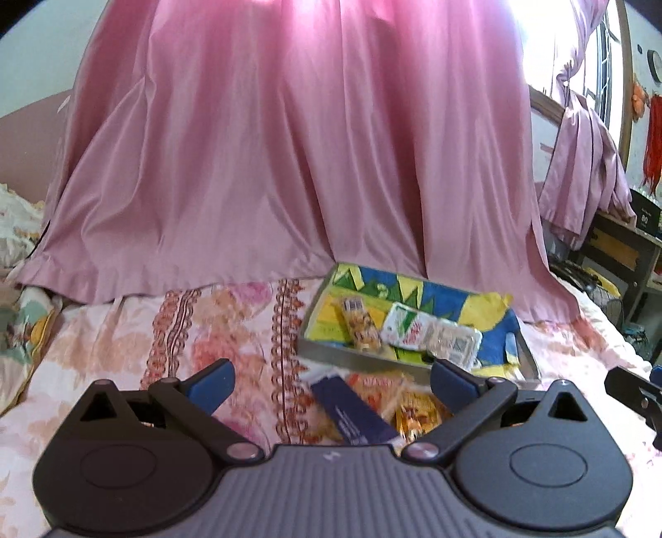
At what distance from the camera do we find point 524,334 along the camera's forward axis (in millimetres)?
501

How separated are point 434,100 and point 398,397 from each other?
54.7 centimetres

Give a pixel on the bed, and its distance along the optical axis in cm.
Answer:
(124, 327), 36.2 cm

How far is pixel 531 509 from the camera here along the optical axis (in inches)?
1.39

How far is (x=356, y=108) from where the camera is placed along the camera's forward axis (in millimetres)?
548

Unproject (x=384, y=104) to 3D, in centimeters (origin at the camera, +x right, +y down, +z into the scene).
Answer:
(11.0, -39.0, 56.0)

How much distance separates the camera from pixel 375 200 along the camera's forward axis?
64.4cm

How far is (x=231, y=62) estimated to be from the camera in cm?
48.0

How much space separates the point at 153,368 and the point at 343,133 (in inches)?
21.04

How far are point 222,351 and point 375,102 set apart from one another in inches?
21.71

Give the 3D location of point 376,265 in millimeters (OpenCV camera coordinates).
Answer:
(99, -52, 687)

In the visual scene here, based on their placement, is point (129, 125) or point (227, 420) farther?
point (129, 125)

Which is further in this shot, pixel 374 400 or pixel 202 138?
pixel 202 138

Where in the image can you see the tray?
(414,363)

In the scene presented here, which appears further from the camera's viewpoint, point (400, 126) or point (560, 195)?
point (560, 195)

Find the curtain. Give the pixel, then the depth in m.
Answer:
[290, 166], 0.584 m

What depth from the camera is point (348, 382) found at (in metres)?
0.35

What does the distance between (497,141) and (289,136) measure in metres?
0.48

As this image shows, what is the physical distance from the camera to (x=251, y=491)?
0.05m

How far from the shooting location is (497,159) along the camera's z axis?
0.60m
